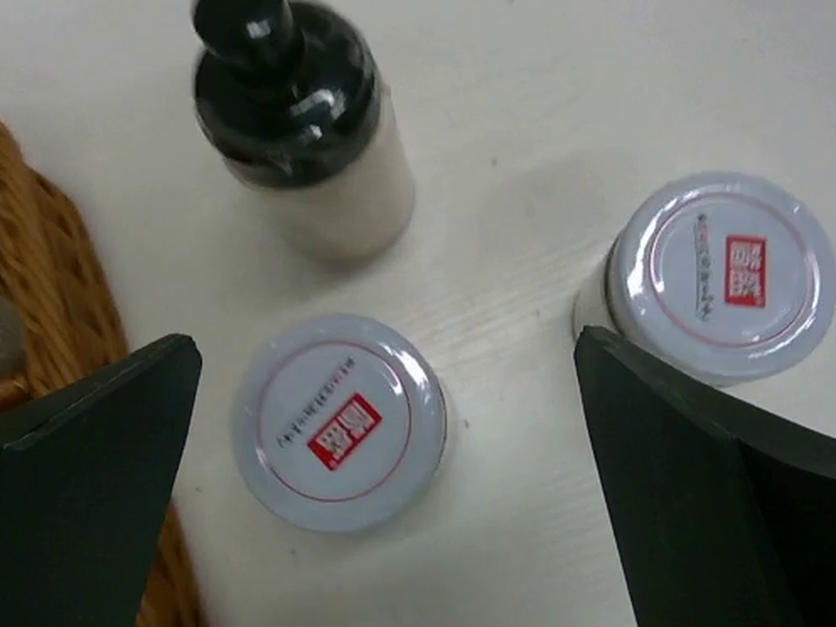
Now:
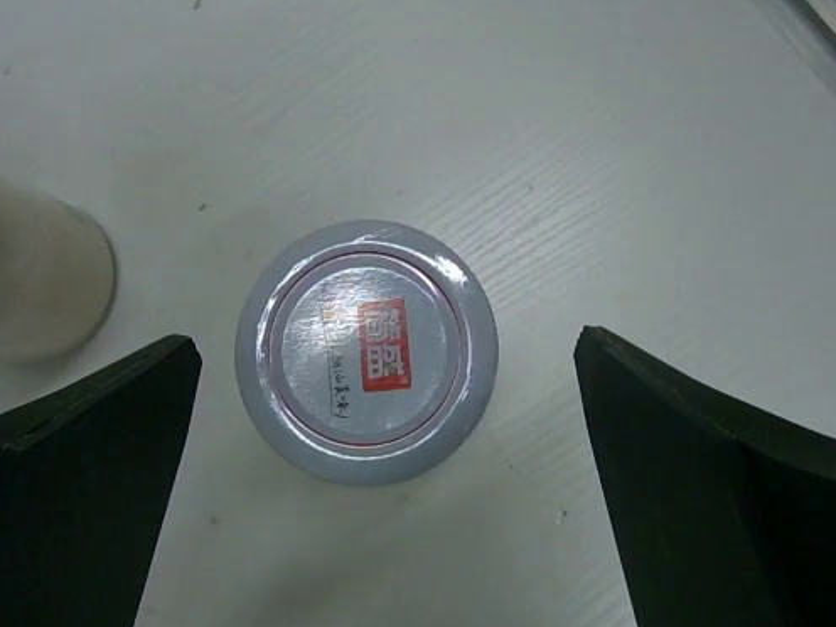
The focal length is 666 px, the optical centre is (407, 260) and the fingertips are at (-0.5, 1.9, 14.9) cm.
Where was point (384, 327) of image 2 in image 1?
[746, 257]
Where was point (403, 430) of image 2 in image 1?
[757, 338]
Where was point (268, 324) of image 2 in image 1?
[651, 238]
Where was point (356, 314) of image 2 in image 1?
[724, 243]
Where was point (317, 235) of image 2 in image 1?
[681, 181]
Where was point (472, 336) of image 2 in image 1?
[821, 277]
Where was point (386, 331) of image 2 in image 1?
[748, 260]
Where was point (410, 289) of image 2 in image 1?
[772, 231]
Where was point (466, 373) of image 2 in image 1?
[812, 305]
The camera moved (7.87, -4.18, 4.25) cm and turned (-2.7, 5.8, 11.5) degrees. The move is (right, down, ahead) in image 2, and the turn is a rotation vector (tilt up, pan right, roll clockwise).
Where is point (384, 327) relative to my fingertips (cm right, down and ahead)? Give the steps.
Same point in image 1: (746, 257)
Lens distortion: small
Corrected for the turn = (746, 257) rotated by (2.7, -5.8, -11.5) degrees = (656, 168)
Disparity in x = 656 − 384 = 272 px
Pixels from centre = 656 − 407 = 249 px
Depth = (focal length × move right − pixels from centre × move ahead) ÷ disparity = (666 × 7.87 − 249 × 4.25) ÷ 272 = (5241.42 − 1058.25) ÷ 272 = 4183.17 ÷ 272 = 15.4 cm
Right of the camera = (x − centre x) × depth ÷ focal length = (384 − 407) × 15.4 ÷ 666 = -0.5 cm
Down from the camera = (y − centre y) × depth ÷ focal length = (327 − 260) × 15.4 ÷ 666 = 1.5 cm
From the fingertips = (right, down, depth) − fingertips = (-0.5, 1.5, 15.4) − (-0.5, 1.9, 14.9) = (0.0, -0.4, 0.5) cm
Between the fingers? maybe
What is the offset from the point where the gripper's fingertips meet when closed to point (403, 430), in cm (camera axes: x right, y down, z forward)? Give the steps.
Same point in image 1: (757, 338)
Lens distortion: small
Corrected for the turn = (757, 338) rotated by (2.7, -5.8, -11.5) degrees = (680, 242)
Disparity in x = 680 − 403 = 277 px
Pixels from centre = 680 − 407 = 273 px
Depth = (focal length × move right − pixels from centre × move ahead) ÷ disparity = (666 × 7.87 − 273 × 4.25) ÷ 277 = (5241.42 − 1160.25) ÷ 277 = 4081.17 ÷ 277 = 14.7 cm
Right of the camera = (x − centre x) × depth ÷ focal length = (403 − 407) × 14.7 ÷ 666 = -0.1 cm
Down from the camera = (y − centre y) × depth ÷ focal length = (430 − 260) × 14.7 ÷ 666 = 3.8 cm
From the fingertips = (right, down, depth) − fingertips = (-0.1, 3.8, 14.7) − (-0.5, 1.9, 14.9) = (0.4, 1.9, -0.2) cm
Between the fingers? maybe
